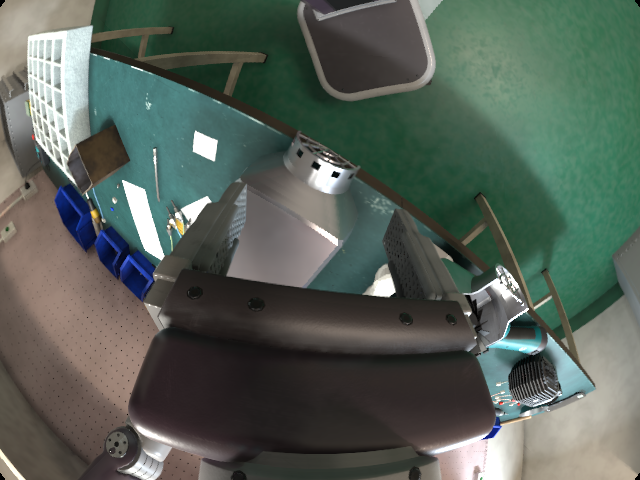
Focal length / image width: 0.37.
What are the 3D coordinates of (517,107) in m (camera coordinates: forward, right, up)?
(0.660, 0.849, 0.569)

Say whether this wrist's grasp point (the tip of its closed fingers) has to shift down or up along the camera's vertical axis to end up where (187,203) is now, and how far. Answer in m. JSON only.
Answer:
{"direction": "up", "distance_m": 0.042}

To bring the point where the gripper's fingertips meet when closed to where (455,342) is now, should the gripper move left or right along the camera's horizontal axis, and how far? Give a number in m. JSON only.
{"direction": "right", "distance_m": 0.042}

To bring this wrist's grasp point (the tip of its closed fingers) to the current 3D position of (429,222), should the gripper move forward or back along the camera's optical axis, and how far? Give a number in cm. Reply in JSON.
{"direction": "forward", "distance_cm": 11.2}

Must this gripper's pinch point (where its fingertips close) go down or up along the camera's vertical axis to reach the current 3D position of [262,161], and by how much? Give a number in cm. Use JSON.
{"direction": "up", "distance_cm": 6.4}

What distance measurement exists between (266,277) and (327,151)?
0.527 ft

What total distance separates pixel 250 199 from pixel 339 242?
9.3cm

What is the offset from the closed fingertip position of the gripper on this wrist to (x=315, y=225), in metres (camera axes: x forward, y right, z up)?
(0.061, -0.004, -0.004)

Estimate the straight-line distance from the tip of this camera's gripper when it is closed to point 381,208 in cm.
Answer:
12.4

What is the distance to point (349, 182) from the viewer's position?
0.771ft

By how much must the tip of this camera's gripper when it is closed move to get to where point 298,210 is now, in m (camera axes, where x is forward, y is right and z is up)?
(0.058, -0.019, 0.009)

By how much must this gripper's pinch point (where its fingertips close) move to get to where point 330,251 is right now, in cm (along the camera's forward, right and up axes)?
(7.5, 1.0, -2.8)

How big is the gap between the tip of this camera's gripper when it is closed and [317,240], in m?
0.07

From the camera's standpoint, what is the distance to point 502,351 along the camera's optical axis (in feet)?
1.15

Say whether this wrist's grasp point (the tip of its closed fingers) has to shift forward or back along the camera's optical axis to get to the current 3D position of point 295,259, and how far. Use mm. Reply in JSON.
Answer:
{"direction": "forward", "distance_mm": 94}

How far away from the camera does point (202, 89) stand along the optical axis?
233 mm

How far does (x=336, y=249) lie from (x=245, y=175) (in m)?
0.11

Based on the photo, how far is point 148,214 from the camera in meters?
0.40

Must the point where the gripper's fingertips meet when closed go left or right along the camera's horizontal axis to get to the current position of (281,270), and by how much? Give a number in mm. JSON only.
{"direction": "left", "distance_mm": 43}

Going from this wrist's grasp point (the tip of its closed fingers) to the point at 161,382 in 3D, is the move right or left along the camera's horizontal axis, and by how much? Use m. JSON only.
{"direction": "left", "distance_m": 0.033}
